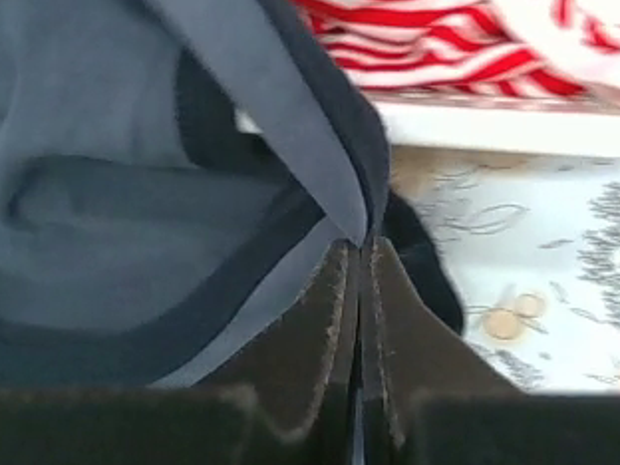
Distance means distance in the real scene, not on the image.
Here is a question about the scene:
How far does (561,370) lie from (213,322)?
0.122m

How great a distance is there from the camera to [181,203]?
0.800 ft

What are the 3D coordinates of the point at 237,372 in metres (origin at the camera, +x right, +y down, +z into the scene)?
(-0.008, 0.015, 0.086)

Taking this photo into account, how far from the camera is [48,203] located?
0.801 ft

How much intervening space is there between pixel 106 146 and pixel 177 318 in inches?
2.72

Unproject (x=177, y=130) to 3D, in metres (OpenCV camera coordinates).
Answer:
(-0.032, -0.025, 0.192)

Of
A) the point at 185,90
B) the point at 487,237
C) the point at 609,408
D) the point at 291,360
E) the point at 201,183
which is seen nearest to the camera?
the point at 609,408

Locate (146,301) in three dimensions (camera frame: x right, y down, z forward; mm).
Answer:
(-51, 21, 251)

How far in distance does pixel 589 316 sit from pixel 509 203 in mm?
47

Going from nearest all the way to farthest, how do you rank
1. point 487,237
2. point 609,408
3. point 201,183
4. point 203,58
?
point 609,408, point 203,58, point 201,183, point 487,237

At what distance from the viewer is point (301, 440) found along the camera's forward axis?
1.73 inches

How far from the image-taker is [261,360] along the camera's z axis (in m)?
0.089

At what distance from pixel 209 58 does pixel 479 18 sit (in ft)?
0.249

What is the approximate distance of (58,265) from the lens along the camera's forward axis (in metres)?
0.254

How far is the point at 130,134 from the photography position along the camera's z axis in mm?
193

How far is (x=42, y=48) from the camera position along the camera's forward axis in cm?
19.5

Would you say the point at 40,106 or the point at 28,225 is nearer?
the point at 40,106

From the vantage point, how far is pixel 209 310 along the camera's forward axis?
0.242m

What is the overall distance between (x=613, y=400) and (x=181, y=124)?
0.167m

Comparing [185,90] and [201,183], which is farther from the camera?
[201,183]

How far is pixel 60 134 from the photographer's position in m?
0.196

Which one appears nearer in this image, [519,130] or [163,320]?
[519,130]
